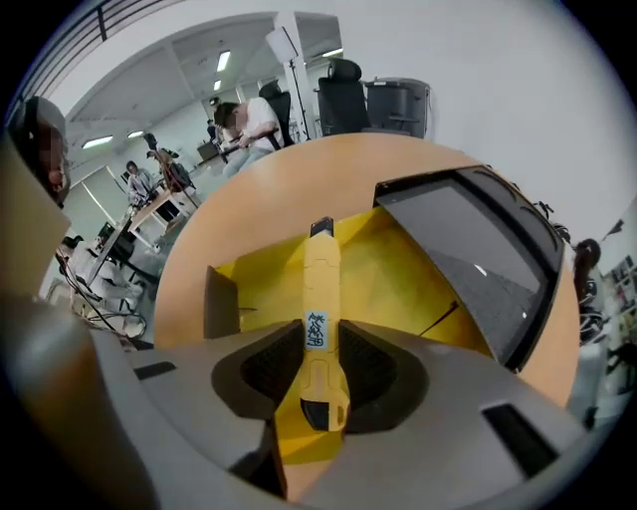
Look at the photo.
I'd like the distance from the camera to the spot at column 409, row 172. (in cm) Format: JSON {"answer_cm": 34.4}
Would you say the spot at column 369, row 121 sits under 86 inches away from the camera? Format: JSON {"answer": true}
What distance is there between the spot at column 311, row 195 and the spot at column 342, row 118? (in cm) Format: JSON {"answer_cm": 96.5}
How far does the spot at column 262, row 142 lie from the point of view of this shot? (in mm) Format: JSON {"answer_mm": 1033}
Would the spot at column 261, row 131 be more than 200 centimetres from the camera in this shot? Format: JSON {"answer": false}
